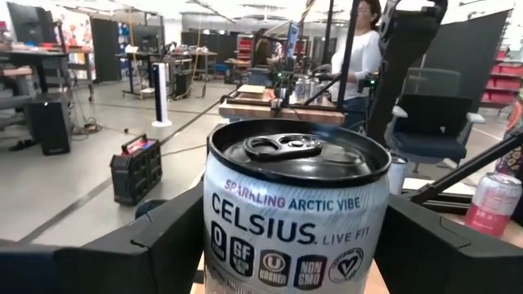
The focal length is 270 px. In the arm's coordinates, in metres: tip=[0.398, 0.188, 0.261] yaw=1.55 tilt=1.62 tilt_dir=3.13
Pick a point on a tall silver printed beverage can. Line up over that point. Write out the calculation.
Tall silver printed beverage can: pixel (396, 175)
Going straight down, the gripper lands at: (287, 195)
Offset right in the picture ≈ 0.236 m
Offset up in the picture ≈ 0.350 m
Picture right, in the arm's axes = (cos(yaw), sin(yaw)) = (cos(1.55), sin(1.55)) = (0.021, 1.000)
Picture up, in the arm's axes = (-sin(yaw), cos(yaw)) = (-1.000, 0.021)
Move = offset right · picture right + offset up · picture up = 0.236 · (0.021, 1.000) + 0.350 · (-1.000, 0.021) = (-0.345, 0.243) m
New position = tip + move = (0.398, 0.188) + (-0.345, 0.243) = (0.053, 0.431) m
Distance to move = √((-0.345)² + 0.243²) = 0.422 m
Lined up before moving (within 0.02 m)? 0.422 ≥ 0.02, so no
